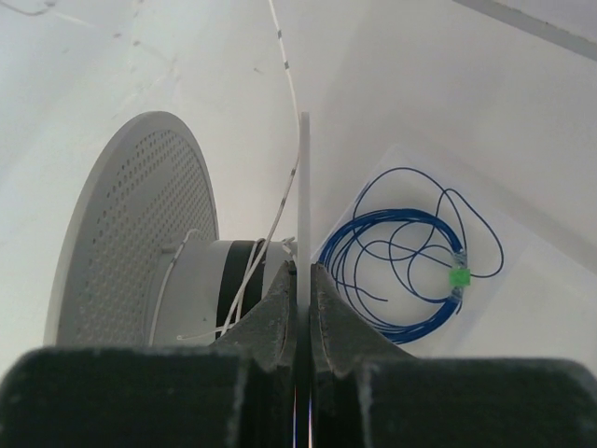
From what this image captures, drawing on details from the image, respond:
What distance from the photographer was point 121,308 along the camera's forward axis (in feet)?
0.452

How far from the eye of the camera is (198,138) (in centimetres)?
43.1

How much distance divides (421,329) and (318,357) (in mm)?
333

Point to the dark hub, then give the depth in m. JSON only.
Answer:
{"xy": [231, 266], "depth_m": 0.168}

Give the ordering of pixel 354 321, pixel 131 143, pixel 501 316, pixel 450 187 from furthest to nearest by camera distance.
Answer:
pixel 450 187 → pixel 501 316 → pixel 131 143 → pixel 354 321

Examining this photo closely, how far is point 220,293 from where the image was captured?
0.161m

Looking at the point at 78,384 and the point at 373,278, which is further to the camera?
the point at 373,278

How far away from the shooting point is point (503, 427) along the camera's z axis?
1.16 inches

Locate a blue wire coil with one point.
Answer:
(395,252)

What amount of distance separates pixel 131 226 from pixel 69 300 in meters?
0.041

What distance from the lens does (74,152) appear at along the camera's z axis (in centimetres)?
43.6

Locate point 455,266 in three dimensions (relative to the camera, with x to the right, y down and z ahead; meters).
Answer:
(0.152, 0.041, 0.384)

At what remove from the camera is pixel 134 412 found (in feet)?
0.100

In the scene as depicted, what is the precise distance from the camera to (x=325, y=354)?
7.0cm

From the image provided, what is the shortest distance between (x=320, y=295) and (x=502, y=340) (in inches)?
13.34

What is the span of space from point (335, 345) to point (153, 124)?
12.4 centimetres

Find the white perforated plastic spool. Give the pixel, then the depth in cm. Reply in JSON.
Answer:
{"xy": [143, 232], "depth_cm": 15.2}

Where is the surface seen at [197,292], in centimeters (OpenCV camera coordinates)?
(-4.0, 2.7, 16.2)

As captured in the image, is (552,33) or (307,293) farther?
(552,33)

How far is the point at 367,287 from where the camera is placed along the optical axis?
388mm
